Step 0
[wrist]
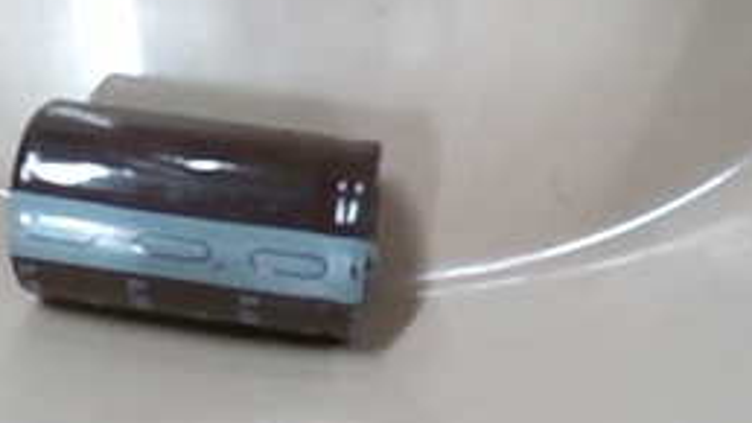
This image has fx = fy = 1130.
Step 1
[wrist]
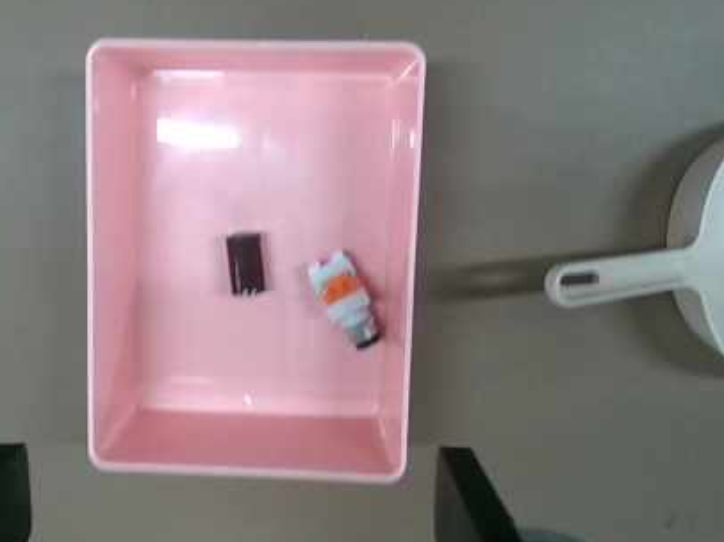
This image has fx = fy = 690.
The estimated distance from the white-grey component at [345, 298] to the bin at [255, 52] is 0.215 m.
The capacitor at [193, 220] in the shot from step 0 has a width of 0.028 m.
